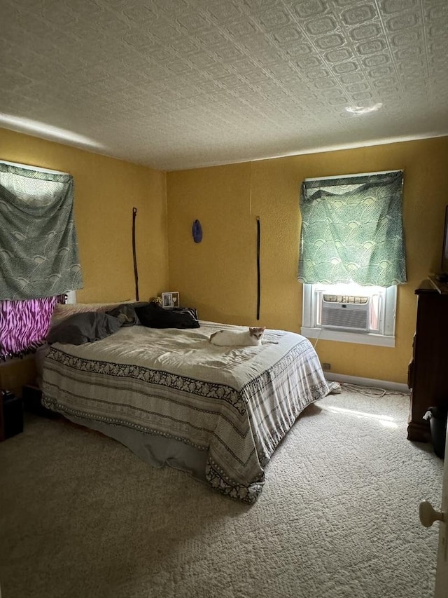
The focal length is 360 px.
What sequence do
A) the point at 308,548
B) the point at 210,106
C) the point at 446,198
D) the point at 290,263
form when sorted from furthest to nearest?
the point at 290,263 → the point at 446,198 → the point at 210,106 → the point at 308,548

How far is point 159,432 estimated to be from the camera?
2.42 m

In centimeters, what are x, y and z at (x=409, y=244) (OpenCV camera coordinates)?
(174, -51, 341)

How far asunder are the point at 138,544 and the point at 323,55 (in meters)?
2.58

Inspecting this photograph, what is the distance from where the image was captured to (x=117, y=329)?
3396mm

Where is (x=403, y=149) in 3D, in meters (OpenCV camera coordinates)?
(1.66, -1.38, 3.37)

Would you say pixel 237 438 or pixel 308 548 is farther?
pixel 237 438

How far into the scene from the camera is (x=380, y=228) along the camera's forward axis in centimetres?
345

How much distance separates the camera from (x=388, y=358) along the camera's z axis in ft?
11.9

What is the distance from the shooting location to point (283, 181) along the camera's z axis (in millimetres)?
3951

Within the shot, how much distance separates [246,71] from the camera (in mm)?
2025

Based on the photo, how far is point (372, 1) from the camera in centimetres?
145

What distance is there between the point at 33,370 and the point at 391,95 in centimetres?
357

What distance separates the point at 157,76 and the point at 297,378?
232 centimetres

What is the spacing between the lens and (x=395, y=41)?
173 centimetres

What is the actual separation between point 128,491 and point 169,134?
2.73 meters

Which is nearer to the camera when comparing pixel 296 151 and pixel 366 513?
pixel 366 513

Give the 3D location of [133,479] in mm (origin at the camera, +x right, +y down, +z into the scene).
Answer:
(-559, 1110, 2252)

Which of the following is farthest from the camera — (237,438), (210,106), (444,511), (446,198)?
(446,198)

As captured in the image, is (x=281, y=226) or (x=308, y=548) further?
(x=281, y=226)

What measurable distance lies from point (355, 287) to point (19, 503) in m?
3.24

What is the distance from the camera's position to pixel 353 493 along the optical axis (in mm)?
2104

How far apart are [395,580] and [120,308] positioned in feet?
9.81
